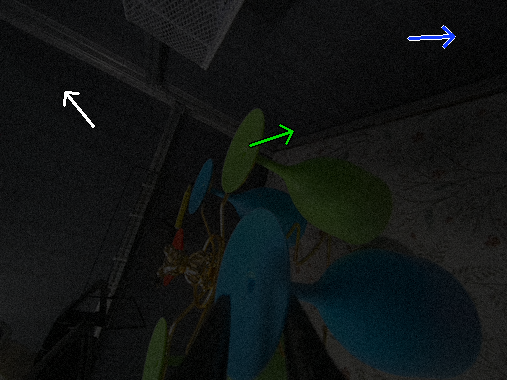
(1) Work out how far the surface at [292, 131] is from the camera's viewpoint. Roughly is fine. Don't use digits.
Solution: Seventy-one centimetres.
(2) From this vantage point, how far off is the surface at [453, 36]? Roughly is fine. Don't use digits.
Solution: Twenty-eight centimetres.
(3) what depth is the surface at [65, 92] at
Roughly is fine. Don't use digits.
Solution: Fifty-nine centimetres.
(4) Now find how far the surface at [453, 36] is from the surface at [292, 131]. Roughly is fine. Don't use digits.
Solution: Forty-five centimetres.
